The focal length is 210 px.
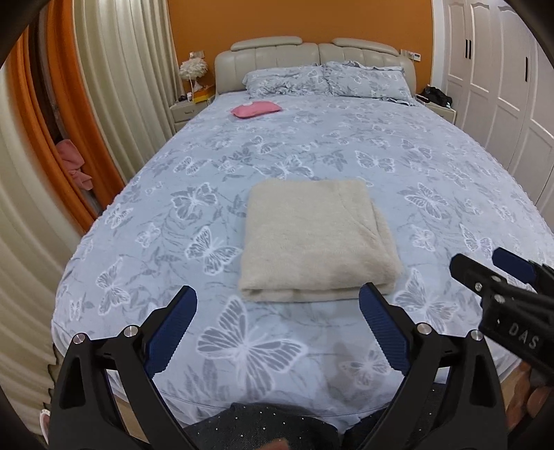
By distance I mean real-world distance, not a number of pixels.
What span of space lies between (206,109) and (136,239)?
1142mm

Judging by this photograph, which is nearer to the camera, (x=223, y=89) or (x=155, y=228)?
(x=155, y=228)

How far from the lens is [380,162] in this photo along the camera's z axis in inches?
22.91

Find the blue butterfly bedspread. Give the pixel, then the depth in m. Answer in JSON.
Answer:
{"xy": [416, 166], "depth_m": 0.560}

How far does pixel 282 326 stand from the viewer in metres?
0.288

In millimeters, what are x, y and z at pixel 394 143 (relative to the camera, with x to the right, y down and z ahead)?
(447, -311, 680)

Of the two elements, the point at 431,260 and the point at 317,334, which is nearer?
the point at 317,334

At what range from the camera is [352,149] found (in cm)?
64.5

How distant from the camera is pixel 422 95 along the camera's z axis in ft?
5.147

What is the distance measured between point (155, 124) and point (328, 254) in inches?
73.01

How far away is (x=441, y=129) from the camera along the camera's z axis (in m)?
0.839

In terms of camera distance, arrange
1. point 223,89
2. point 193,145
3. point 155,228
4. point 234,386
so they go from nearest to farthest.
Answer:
point 234,386, point 155,228, point 193,145, point 223,89

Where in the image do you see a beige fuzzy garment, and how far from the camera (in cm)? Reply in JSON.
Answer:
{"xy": [317, 239], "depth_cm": 31.5}

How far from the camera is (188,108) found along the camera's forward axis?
1672mm

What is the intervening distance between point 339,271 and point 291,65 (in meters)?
1.779

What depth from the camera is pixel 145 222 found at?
0.472 m

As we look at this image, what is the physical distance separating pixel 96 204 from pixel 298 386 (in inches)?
59.82

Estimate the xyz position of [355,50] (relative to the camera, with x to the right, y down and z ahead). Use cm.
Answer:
(67.7, -150.9, 127.8)

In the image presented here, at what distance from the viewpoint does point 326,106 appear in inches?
40.74
